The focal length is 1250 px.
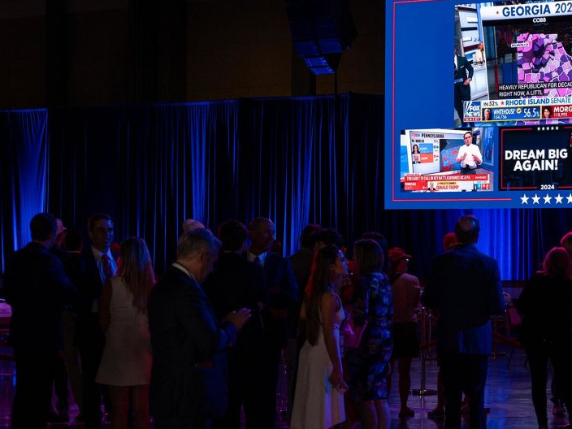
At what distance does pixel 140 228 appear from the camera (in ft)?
67.1

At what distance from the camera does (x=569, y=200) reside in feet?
48.8

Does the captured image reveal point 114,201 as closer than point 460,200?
No

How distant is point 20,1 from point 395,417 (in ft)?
51.6

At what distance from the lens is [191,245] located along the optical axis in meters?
5.67

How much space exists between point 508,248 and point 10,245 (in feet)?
29.1

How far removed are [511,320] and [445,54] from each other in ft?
11.8

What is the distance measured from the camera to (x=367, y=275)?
788 cm

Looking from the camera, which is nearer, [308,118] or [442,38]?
[442,38]

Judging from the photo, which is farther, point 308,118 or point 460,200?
point 308,118

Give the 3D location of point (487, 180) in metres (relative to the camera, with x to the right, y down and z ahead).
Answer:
(2.50, -0.42, 15.43)

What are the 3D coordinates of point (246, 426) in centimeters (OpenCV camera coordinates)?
(-25, 136, 801)

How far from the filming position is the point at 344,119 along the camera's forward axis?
18.4 metres

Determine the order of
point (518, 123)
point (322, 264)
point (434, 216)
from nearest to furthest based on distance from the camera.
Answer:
point (322, 264)
point (518, 123)
point (434, 216)

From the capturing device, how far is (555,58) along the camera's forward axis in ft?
48.9

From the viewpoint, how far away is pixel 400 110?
52.6 ft

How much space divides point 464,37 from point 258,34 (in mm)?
6466

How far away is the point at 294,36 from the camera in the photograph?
1277 cm

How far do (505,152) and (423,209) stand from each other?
80.0 inches

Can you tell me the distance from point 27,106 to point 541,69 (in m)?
11.9

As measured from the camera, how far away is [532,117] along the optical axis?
1504cm

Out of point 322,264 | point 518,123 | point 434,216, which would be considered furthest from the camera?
point 434,216

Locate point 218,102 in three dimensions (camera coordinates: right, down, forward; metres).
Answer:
(-1.06, -1.75, 19.62)
